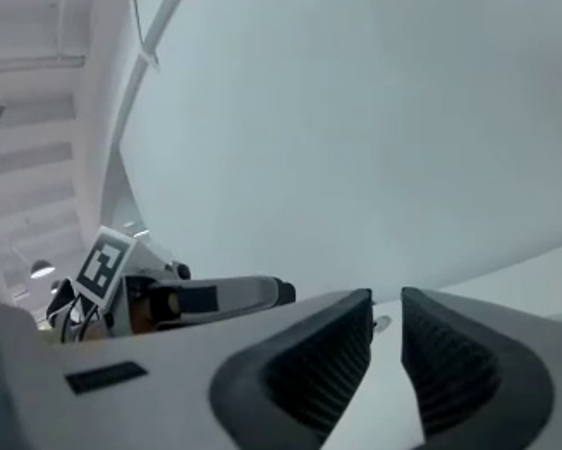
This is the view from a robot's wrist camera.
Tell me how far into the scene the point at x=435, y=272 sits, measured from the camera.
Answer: I'd estimate 22.5 inches.
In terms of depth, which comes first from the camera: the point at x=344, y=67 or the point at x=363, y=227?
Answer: the point at x=344, y=67
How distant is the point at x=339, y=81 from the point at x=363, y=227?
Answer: About 15.4 inches, straight-line.
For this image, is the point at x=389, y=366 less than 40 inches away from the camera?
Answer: yes
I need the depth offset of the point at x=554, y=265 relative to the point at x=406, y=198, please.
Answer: Just about -9.5 inches.
